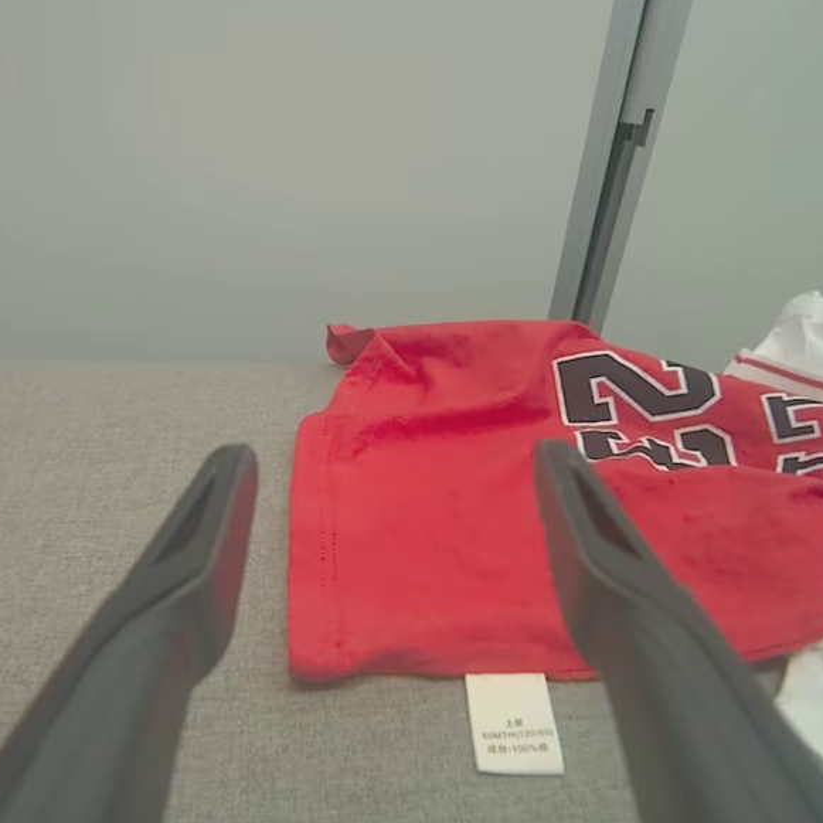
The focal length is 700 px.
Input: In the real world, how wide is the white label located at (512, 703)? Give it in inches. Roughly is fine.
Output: 1 in
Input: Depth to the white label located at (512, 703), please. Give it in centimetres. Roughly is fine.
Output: 21 cm
